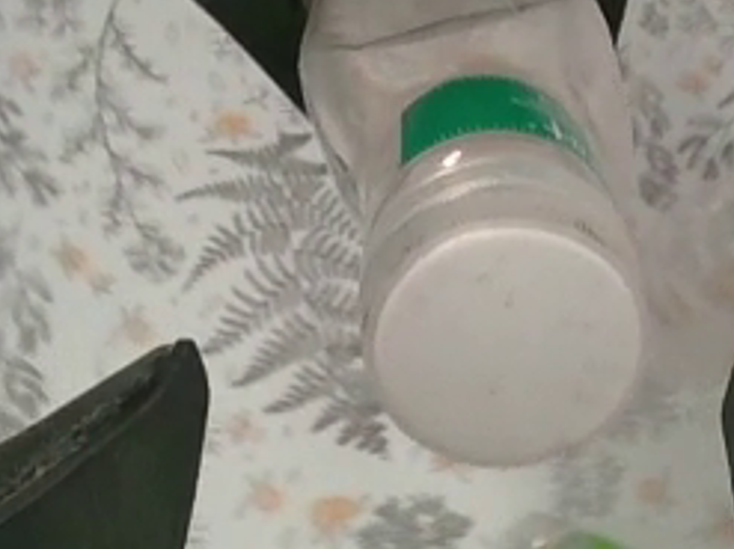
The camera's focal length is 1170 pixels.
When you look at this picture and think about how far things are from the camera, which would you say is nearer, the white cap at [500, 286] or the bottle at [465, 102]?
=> The white cap
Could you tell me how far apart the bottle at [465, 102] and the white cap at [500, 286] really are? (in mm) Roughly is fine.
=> Approx. 45 millimetres
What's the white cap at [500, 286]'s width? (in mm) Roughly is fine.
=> Approx. 37 millimetres
